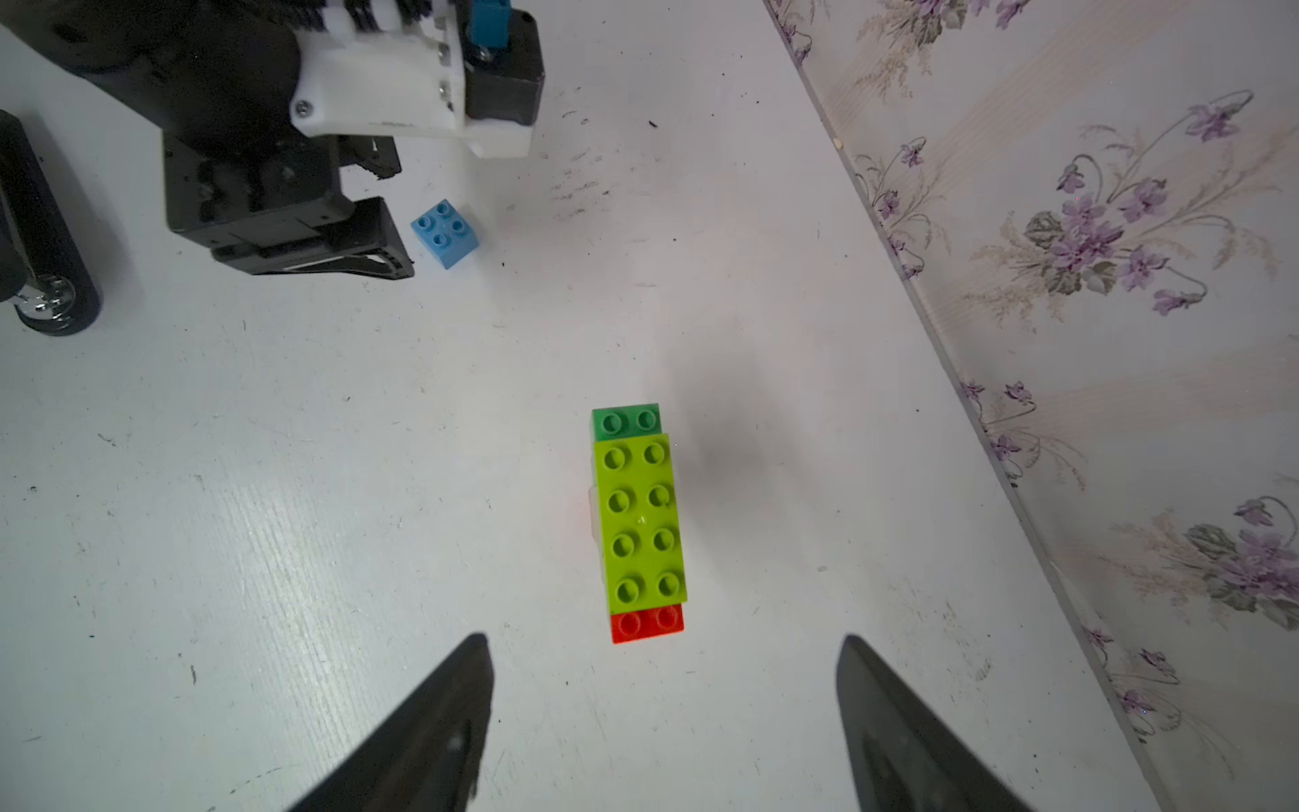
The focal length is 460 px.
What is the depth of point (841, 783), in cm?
33.1
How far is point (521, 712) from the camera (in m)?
0.301
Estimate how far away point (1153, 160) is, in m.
0.280
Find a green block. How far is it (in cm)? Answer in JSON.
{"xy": [643, 556], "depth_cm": 18.2}
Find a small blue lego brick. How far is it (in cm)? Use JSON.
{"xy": [444, 232], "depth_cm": 33.0}
